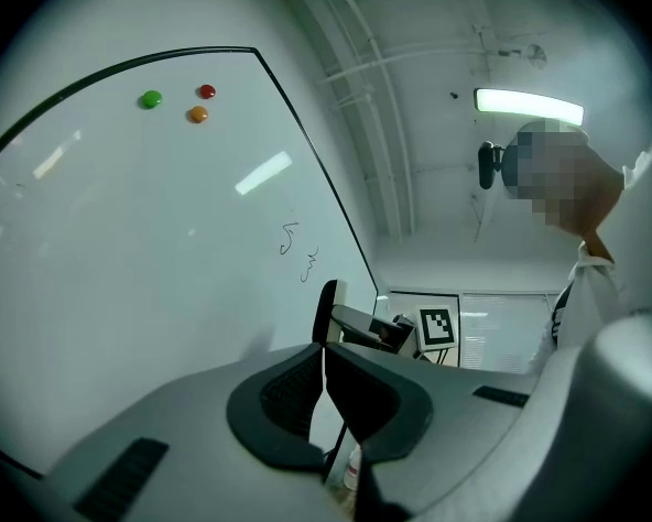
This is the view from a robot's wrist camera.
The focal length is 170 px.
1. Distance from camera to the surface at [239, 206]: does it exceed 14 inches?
nope
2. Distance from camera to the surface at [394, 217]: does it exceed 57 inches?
yep
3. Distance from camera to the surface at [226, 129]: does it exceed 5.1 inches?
yep
